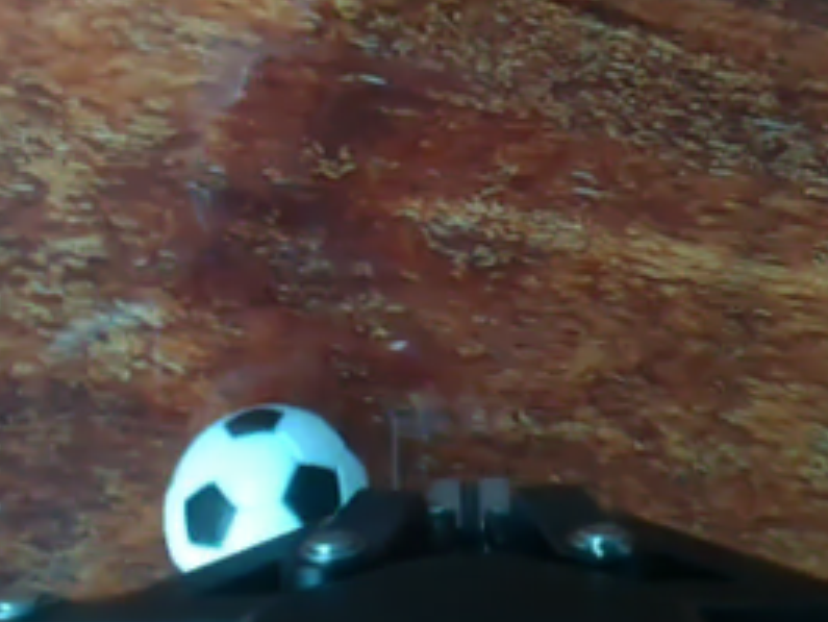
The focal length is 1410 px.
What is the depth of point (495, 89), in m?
0.265
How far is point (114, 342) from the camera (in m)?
0.262
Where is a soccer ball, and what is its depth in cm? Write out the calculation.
Pixel: (267, 476)
Edge pixels: (166, 510), (341, 442)
Span in pixels = √((341 − 166)² + (510 − 442)²) = 188 px
Physical span ≈ 3.2 cm
Depth = focal length × physical span / span in pixels = 1410 × 3.2 / 188 = 24.0 cm
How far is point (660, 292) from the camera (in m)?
0.272
